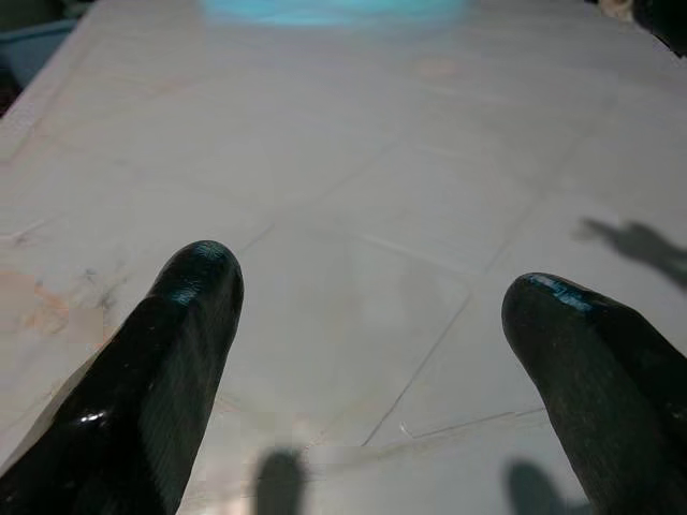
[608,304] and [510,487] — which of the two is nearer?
[608,304]

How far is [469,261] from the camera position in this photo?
0.720 ft

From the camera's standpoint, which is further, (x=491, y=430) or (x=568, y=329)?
(x=491, y=430)

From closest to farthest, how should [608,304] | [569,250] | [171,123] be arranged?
[608,304] → [569,250] → [171,123]

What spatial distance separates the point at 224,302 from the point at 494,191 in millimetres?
216

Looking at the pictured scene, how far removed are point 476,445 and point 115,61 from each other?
473 millimetres

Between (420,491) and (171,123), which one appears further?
(171,123)

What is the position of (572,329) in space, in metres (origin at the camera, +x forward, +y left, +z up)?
(0.078, -0.040, -0.013)

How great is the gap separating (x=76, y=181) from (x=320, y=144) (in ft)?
0.517

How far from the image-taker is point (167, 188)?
0.262 m

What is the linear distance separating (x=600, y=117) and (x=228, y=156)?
294 millimetres

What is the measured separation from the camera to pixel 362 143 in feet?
1.015

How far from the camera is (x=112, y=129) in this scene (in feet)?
1.055

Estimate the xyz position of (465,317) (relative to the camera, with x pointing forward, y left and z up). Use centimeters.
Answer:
(19.2, -5.2, -2.7)

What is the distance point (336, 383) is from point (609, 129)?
0.305 meters

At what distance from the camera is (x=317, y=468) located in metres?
0.146

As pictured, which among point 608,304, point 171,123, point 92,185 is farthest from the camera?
point 171,123

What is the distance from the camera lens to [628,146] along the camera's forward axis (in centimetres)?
31.4

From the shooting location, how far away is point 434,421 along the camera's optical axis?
15.7 centimetres

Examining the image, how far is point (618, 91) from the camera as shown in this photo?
0.390 metres

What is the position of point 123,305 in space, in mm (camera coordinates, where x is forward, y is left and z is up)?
(193, 100, -22)

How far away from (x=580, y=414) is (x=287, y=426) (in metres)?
0.106

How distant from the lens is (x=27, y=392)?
0.162m
